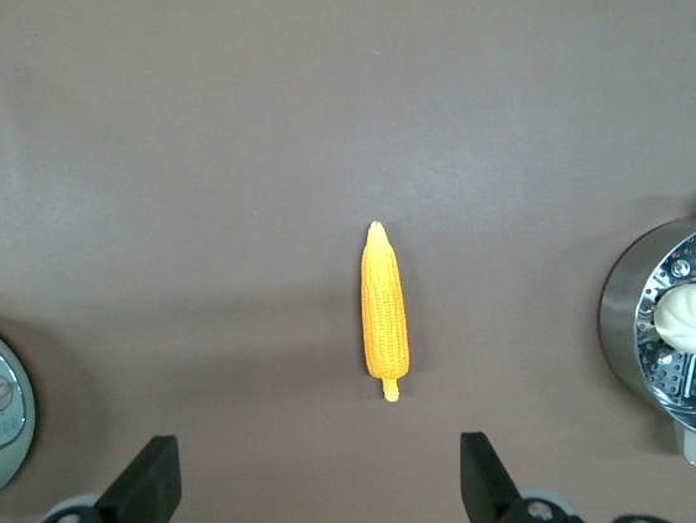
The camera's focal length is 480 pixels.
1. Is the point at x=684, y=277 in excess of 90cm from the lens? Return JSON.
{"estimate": false}
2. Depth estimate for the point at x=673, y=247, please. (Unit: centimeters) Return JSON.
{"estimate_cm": 49}
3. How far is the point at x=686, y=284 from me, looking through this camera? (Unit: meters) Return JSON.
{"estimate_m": 0.54}
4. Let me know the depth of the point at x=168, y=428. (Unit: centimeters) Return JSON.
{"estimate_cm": 60}
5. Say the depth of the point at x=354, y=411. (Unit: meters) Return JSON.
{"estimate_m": 0.58}
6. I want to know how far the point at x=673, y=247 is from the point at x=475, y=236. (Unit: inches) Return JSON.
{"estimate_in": 8}
